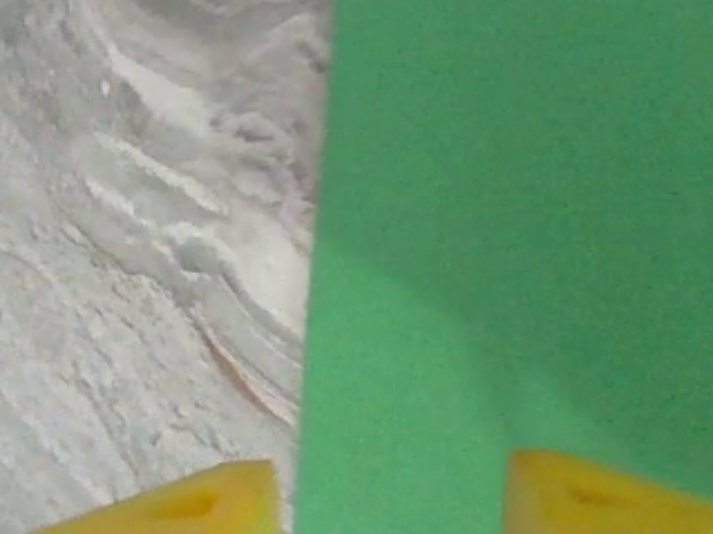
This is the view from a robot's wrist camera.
The surface at column 329, row 313 and the paper at column 671, row 77 sit about sixty-seven millimetres from each other.
Relative to the camera, the paper at column 671, row 77 sits at a depth of one hundred thirteen millimetres.
Seen from the camera, the surface at column 200, row 340 lies at a depth of one hundred sixty-four millimetres.
In camera coordinates, the surface at column 488, row 110 has a depth of one hundred twenty-seven millimetres.
The photo places the surface at column 92, row 383 at a depth of one hundred eighty millimetres.
As far as I can tell, the surface at column 546, row 432 is one hundred thirty-two millimetres from the camera.
